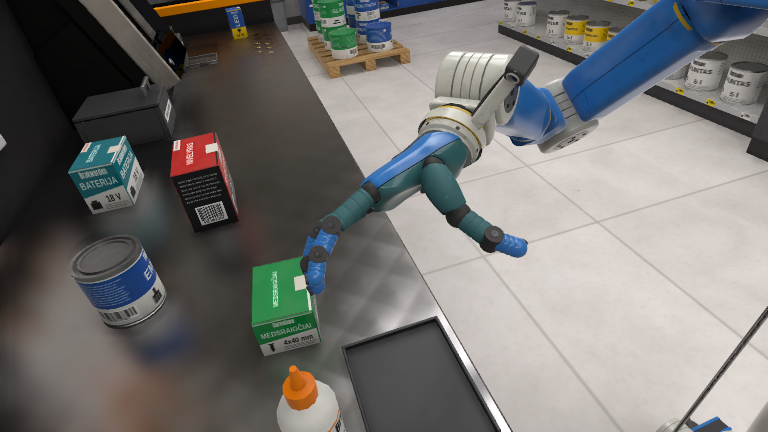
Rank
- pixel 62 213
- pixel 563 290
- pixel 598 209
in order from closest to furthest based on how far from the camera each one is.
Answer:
pixel 62 213
pixel 563 290
pixel 598 209

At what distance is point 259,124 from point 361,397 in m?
0.87

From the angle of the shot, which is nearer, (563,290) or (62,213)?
(62,213)

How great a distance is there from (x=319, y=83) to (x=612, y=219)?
9.499 ft

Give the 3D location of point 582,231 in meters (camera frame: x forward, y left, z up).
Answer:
(2.083, -0.923, -0.072)

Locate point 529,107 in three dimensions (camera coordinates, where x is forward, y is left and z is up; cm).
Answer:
(53.6, -17.4, 13.0)

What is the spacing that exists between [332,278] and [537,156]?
7.460 ft

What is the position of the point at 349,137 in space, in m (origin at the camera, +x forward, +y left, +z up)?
(3.146, 0.242, 0.551)

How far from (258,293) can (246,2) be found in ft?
6.56

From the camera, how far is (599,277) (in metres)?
1.84

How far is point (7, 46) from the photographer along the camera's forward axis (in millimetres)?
1063

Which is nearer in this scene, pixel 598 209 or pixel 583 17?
pixel 598 209

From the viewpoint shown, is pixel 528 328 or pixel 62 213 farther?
pixel 528 328

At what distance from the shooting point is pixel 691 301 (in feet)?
5.56

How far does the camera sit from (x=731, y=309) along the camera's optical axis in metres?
1.65

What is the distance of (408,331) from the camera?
57.9cm

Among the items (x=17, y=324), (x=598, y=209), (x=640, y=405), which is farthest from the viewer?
(x=598, y=209)

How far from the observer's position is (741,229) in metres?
1.99

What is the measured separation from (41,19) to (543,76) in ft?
11.29

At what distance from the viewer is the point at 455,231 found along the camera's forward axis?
2.18m

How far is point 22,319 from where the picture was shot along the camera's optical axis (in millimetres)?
676

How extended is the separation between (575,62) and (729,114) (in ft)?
4.68

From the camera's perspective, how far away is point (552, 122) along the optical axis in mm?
633
